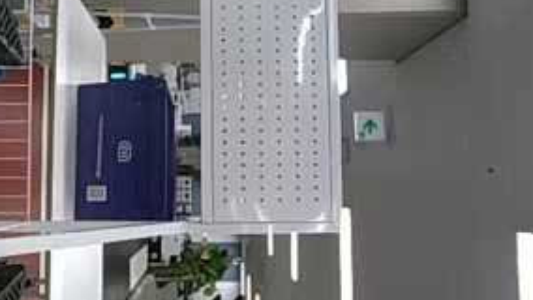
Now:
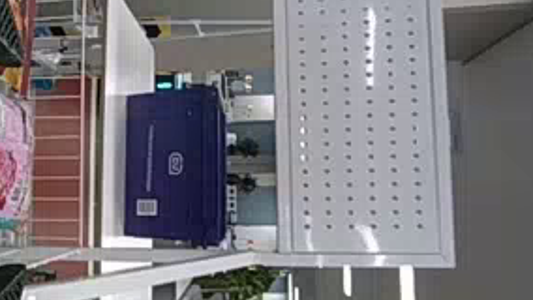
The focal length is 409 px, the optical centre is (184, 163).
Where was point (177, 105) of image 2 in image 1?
[126, 96]
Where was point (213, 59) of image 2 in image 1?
[165, 51]
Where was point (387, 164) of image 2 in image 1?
[292, 147]
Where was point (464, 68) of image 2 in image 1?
[395, 67]
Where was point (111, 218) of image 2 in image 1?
[62, 203]
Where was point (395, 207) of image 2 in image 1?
[297, 183]
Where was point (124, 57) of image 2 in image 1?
[75, 48]
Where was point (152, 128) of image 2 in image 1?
[102, 117]
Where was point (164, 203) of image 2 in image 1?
[113, 188]
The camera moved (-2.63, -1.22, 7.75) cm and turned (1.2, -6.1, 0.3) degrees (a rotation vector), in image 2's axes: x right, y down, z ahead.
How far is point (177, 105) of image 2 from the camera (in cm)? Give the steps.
Same point in image 1: (126, 96)
Lens distortion: small
Corrected for the turn = (126, 96) rotated by (-1.2, 6.1, -0.3) degrees = (170, 106)
Disparity in x = 170 - 177 = -7 px, too small to triangulate
Depth: about 140.0 cm
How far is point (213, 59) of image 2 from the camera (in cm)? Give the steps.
Same point in image 1: (165, 51)
Lens distortion: small
Corrected for the turn = (165, 51) rotated by (-1.2, 6.1, -0.3) degrees = (208, 60)
Disparity in x = 208 - 213 = -5 px, too small to triangulate
Depth: about 257.4 cm
